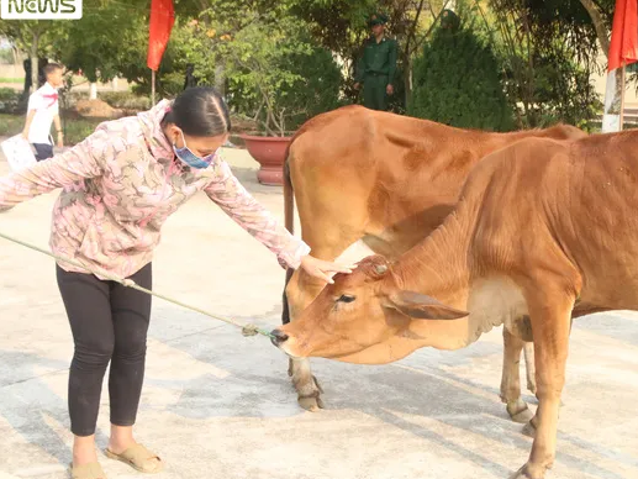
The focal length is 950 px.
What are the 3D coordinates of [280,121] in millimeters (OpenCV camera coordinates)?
(-583, -1795, 14410)

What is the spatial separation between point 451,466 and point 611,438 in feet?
2.95

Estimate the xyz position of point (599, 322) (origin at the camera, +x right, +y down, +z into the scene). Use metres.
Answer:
(2.01, 0.60, 6.84)

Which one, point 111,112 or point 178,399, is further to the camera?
point 111,112

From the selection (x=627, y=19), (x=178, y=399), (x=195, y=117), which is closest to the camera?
(x=195, y=117)

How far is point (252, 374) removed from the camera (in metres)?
5.59

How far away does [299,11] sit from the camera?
1628 cm

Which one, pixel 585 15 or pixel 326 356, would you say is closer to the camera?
pixel 326 356

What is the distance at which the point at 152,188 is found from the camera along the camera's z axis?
3.83 metres

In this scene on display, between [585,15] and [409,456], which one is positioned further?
[585,15]

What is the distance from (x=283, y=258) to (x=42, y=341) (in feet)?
8.02

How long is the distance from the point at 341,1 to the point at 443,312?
12.5 meters

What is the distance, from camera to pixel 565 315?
4168mm

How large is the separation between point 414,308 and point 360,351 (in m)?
0.43

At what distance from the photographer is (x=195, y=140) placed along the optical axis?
12.2 ft

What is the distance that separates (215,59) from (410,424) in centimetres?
1039

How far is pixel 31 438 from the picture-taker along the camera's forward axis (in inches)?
179

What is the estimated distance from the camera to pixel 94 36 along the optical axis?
72.2ft

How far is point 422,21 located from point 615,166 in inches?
609

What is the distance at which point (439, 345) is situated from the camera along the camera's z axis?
14.4 ft

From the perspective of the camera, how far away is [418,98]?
520 inches

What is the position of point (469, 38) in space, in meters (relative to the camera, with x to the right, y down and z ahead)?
(2.03, -2.71, 12.84)

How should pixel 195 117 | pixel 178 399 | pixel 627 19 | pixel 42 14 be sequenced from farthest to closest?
1. pixel 42 14
2. pixel 627 19
3. pixel 178 399
4. pixel 195 117
